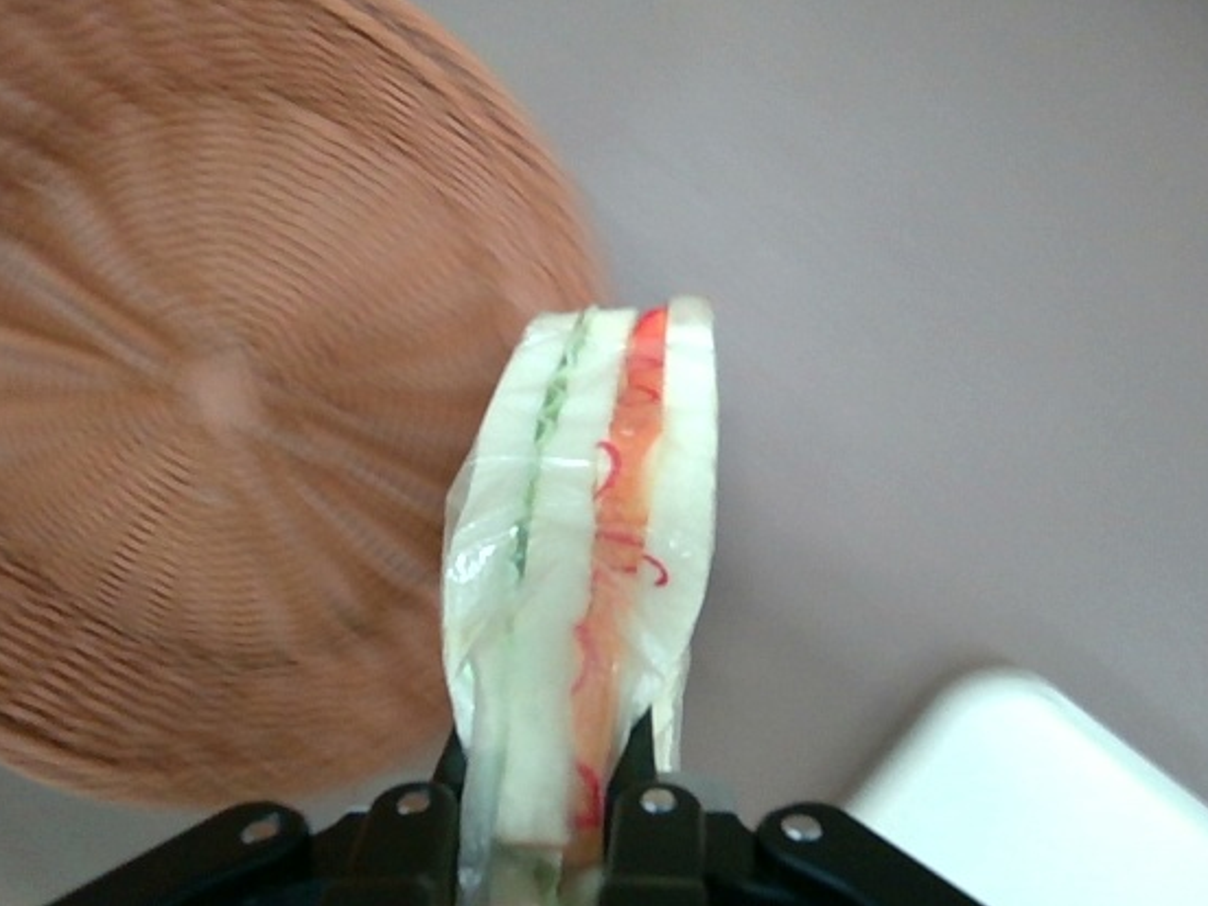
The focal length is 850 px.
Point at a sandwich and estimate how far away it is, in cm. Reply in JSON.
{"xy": [587, 561], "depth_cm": 13.9}
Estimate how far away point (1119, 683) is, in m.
0.339
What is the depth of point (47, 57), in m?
0.291
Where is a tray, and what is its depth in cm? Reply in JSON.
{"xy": [1058, 802], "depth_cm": 34.4}
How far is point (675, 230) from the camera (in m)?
0.321
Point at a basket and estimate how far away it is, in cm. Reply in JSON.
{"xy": [182, 386], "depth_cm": 32.1}
